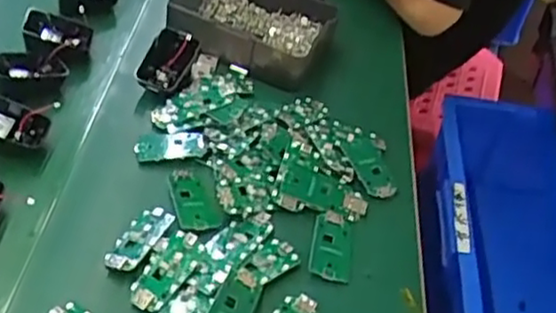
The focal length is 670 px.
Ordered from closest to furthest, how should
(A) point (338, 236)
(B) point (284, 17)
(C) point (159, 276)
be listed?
(C) point (159, 276), (A) point (338, 236), (B) point (284, 17)

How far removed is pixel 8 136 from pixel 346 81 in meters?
0.463

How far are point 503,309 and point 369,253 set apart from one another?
0.508 m

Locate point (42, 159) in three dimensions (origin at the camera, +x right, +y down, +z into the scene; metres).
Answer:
(-0.204, 0.003, 0.574)

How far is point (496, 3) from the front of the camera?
2.749 ft

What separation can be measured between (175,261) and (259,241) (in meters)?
0.074

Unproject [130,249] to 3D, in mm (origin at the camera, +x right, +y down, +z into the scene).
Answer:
(-111, 70, 505)

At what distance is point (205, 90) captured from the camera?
0.626 metres

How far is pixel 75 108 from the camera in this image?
0.646m

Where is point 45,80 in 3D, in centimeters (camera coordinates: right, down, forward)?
(-22.3, -7.3, 63.1)

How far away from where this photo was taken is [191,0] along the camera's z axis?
2.417ft

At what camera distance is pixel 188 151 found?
0.590 meters

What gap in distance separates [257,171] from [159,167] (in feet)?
0.274

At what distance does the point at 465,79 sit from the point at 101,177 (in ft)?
2.553

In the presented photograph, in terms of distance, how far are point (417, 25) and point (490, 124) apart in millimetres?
184

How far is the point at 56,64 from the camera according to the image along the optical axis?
0.643m

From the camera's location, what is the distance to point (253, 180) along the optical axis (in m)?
0.563

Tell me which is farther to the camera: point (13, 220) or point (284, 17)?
point (284, 17)

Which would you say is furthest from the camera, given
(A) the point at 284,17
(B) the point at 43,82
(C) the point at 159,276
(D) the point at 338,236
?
(A) the point at 284,17

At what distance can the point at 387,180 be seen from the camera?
0.599 m

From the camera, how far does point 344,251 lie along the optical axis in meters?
0.542

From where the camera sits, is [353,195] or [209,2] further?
[209,2]

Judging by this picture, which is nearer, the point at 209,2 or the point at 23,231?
the point at 23,231
